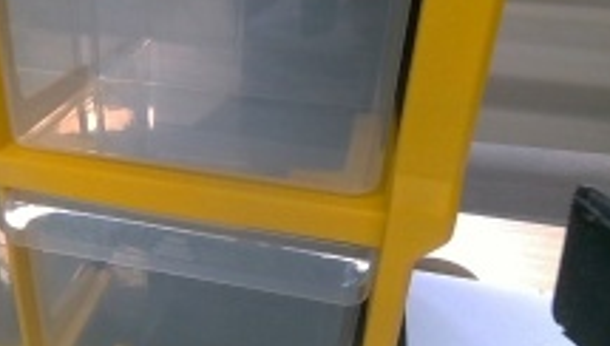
Estimate the distance from the camera to point x=568, y=41. Report lengths in millimeters. Tell me briefly.
=> 1389 mm, roughly.
Estimate the distance from the camera to point x=171, y=58. Report lengths in millimeters. Tell me briefly.
=> 164 mm, roughly.
Estimate the distance from the camera to point x=83, y=168. Report lengths in millimeters. Tell me briefly.
=> 177 mm, roughly.
Estimate the distance from the camera to point x=293, y=24. Report lengths in millimeters. Tell me briefly.
=> 155 mm, roughly.
Estimate the distance from the camera to point x=248, y=86. Report lengths in millimeters. Tell me briefly.
=> 165 mm, roughly.
